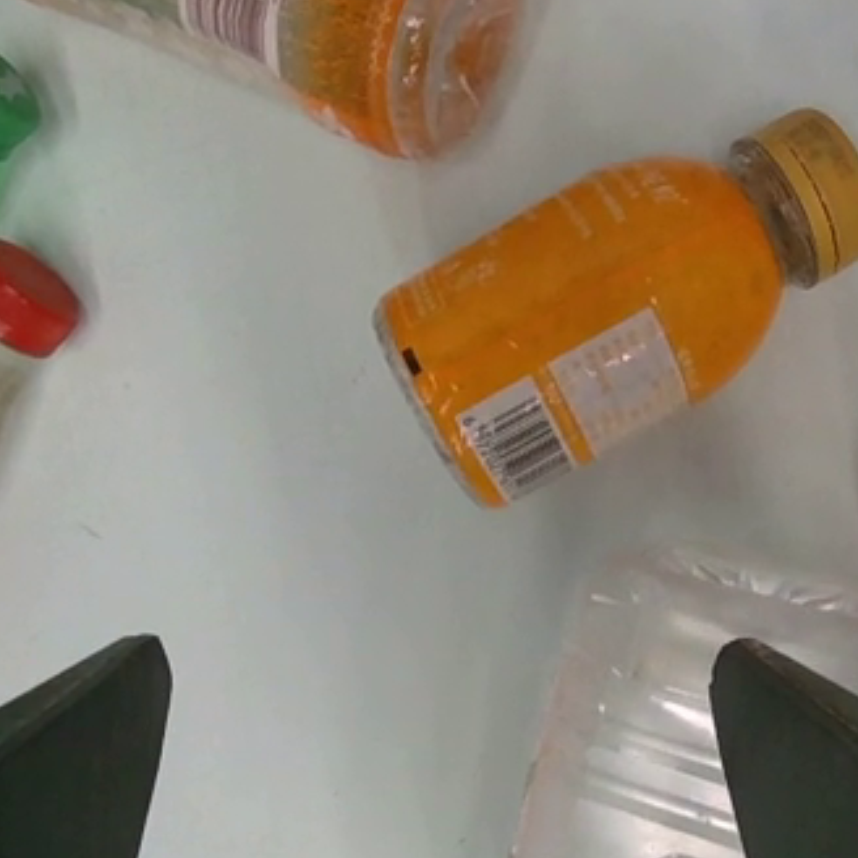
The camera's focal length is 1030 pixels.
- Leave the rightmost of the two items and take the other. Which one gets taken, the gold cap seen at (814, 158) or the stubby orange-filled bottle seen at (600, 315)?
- The stubby orange-filled bottle.
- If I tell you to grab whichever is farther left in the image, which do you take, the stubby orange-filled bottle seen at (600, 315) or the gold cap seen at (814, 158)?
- The stubby orange-filled bottle.
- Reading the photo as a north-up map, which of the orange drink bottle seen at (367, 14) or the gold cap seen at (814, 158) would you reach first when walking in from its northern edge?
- The orange drink bottle.
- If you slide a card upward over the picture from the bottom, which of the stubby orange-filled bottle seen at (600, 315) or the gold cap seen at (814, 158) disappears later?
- The gold cap.
